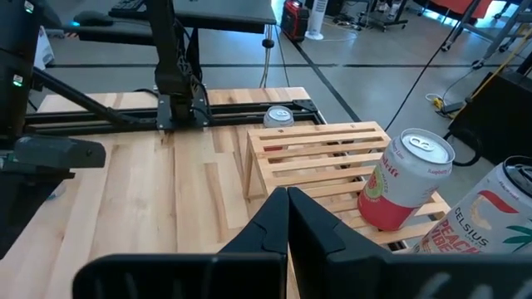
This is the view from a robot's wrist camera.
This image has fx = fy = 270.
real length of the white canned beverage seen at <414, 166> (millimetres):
130
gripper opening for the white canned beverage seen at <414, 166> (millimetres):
64
